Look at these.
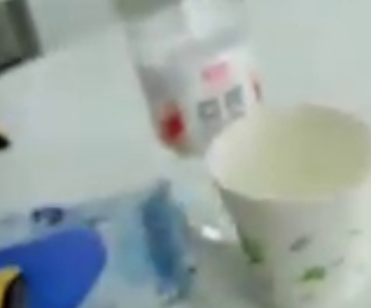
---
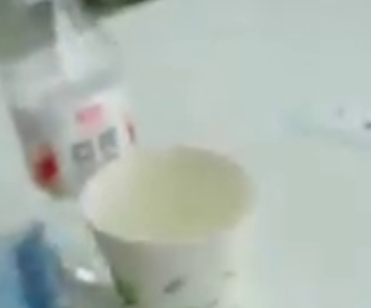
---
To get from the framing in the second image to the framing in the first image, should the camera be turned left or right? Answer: Left
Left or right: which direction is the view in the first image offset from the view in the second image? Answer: Left
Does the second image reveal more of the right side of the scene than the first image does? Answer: Yes
